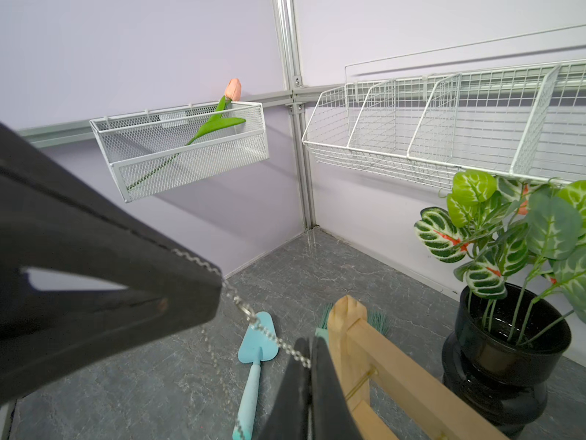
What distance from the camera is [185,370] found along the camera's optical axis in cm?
45.5

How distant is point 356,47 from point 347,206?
0.352 metres

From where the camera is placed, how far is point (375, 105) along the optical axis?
0.505 metres

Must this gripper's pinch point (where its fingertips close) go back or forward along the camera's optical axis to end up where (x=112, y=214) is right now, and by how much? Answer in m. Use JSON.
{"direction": "back", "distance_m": 0.029}

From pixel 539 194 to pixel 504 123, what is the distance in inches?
7.93

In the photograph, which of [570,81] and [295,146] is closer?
[570,81]

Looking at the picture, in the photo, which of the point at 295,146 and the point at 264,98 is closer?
the point at 264,98

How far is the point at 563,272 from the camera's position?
20.6cm

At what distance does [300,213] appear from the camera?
828 millimetres

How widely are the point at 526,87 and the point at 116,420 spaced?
746mm

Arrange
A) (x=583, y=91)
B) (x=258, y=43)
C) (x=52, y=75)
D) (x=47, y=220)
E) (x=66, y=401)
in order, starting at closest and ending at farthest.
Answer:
1. (x=47, y=220)
2. (x=583, y=91)
3. (x=52, y=75)
4. (x=66, y=401)
5. (x=258, y=43)

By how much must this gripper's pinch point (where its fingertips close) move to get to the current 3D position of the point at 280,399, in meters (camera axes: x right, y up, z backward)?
(-0.009, 0.003, 0.028)

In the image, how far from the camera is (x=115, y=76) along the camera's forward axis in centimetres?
45.5

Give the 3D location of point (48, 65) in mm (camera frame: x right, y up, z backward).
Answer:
(-384, 227, -406)

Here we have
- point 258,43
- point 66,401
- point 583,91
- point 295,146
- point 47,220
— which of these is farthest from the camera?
point 295,146

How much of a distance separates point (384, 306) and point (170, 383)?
16.25 inches

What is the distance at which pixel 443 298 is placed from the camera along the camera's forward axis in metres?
0.494

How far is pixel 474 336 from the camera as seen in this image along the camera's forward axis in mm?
249

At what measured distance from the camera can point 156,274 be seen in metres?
0.067

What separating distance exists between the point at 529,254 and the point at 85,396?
671 millimetres

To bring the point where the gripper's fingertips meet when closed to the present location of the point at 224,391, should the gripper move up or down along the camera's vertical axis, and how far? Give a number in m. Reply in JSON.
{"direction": "down", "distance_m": 0.203}

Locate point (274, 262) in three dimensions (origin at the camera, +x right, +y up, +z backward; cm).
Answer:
(-4.8, -10.7, -67.8)

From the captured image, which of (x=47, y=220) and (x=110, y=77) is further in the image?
(x=110, y=77)

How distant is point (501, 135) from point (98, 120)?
2.152 ft

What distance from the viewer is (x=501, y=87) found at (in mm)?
327

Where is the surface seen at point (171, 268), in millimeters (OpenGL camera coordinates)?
(-33, -12, -69)

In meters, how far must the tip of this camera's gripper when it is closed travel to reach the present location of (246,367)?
0.404
